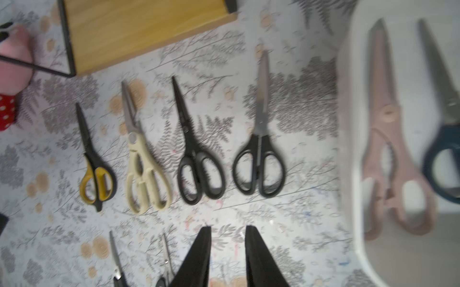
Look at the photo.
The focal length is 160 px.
Query: To find the white storage box @ [405, 259] in a copy of this photo flipped top-to-bottom, should you look on the left or right?
Result: right
Query: After a horizontal flip of this photo, the gripper would be on which side of the cream scissors @ [146, 181]: left or right?
Result: left
Query: If an object sitting exactly at the photo's centre swapped places with the cream scissors @ [146, 181], which way would that object move, right or left?
Result: left
